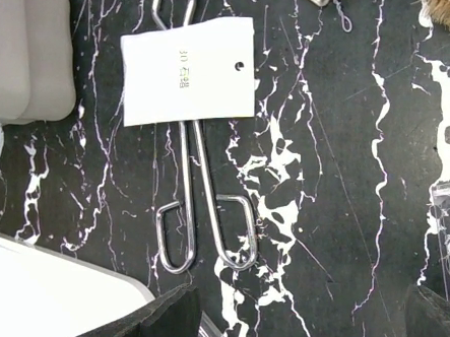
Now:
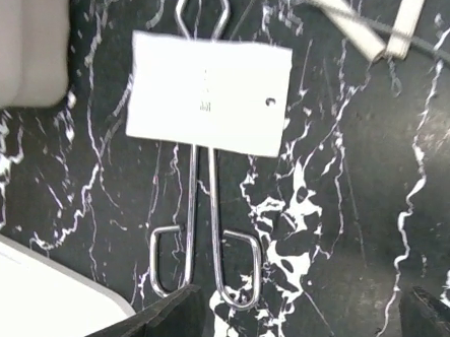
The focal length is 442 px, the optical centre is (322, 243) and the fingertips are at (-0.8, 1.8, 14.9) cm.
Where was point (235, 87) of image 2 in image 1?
[207, 60]
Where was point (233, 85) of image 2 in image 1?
[205, 58]
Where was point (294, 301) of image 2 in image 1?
[289, 252]
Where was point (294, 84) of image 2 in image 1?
[258, 47]
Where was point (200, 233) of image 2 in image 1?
[198, 205]
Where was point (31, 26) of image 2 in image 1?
[37, 47]
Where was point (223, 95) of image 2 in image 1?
[198, 69]
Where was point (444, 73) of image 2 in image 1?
[388, 0]
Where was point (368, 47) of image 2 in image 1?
out of view
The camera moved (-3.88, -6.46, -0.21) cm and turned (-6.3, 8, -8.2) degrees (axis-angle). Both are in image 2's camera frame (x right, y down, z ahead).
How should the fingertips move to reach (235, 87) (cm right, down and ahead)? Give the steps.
Same point in image 1: (207, 60)
Lens distortion: small
With the camera's turn undone = (207, 60) rotated by (6.3, -8, 8.2) degrees = (164, -31)
Shift in y = -31 - 87 = -118 px
Pixels from centre = -31 - 243 = -274 px
Depth = (focal length · move down - pixels from centre · move ahead) / shift = (442 · (-6.46) - (-274) · (-0.21)) / (-118) = (-2855.32 - 57.54) / (-118) = -2912.86 / (-118) = 24.7 cm
Right of the camera = (x - centre x) · depth / focal length = (235 - 322) · 24.7 / 442 = -4.9 cm
Down from the camera = (y - centre y) · depth / focal length = (87 - 243) · 24.7 / 442 = -8.7 cm
Offset = (right, down, depth) - fingertips = (-4.9, -8.7, 24.7) - (-0.8, 1.8, 14.9) = (-4.1, -10.5, 9.8) cm
Between the fingers? no
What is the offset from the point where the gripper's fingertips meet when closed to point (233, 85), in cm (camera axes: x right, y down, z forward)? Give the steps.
Same point in image 1: (205, 58)
Lens distortion: small
With the camera's turn undone = (205, 58) rotated by (6.3, -8, 8.2) degrees = (162, -34)
Shift in y = -34 - 85 = -119 px
Pixels from centre = -34 - 243 = -277 px
Depth = (focal length · move down - pixels from centre · move ahead) / shift = (442 · (-6.46) - (-277) · (-0.21)) / (-119) = (-2855.32 - 58.17) / (-119) = -2913.49 / (-119) = 24.5 cm
Right of the camera = (x - centre x) · depth / focal length = (233 - 322) · 24.5 / 442 = -4.9 cm
Down from the camera = (y - centre y) · depth / focal length = (85 - 243) · 24.5 / 442 = -8.8 cm
Offset = (right, down, depth) - fingertips = (-4.9, -8.8, 24.5) - (-0.8, 1.8, 14.9) = (-4.1, -10.6, 9.6) cm
Between the fingers? no
